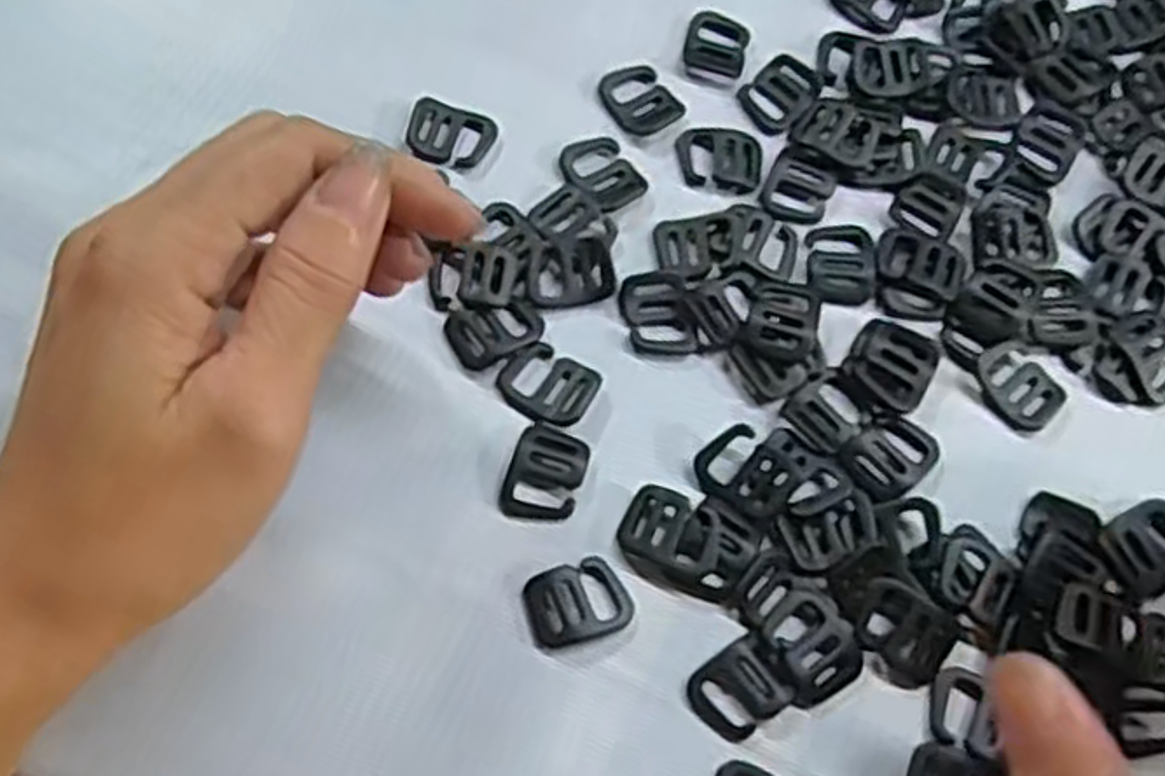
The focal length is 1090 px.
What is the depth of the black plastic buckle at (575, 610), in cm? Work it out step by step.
Opposite edges: (528, 623), (627, 591)
Real size ≈ 2.4 cm
Size in the image = sqrt((627 - 528)^2 + (623 - 591)^2) = 104 px
Depth = focal length * real size / size in the image = 1090 * 2.4 / 104 = 25.2 cm
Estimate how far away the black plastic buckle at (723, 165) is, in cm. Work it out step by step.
Opposite edges: (677, 161), (762, 161)
Real size ≈ 2.4 cm
Size in the image = 762 - 677 = 85 px
Depth = focal length * real size / size in the image = 1090 * 2.4 / 85 = 30.8 cm
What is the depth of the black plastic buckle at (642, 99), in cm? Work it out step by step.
Opposite edges: (611, 71), (662, 130)
Real size ≈ 2.2 cm
Size in the image = sqrt((662 - 611)^2 + (130 - 71)^2) = 78 px
Depth = focal length * real size / size in the image = 1090 * 2.2 / 78 = 30.7 cm
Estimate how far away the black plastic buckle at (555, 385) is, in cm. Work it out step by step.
Opposite edges: (506, 363), (588, 408)
Real size ≈ 2.4 cm
Size in the image = sqrt((588 - 506)^2 + (408 - 363)^2) = 94 px
Depth = focal length * real size / size in the image = 1090 * 2.4 / 94 = 27.8 cm
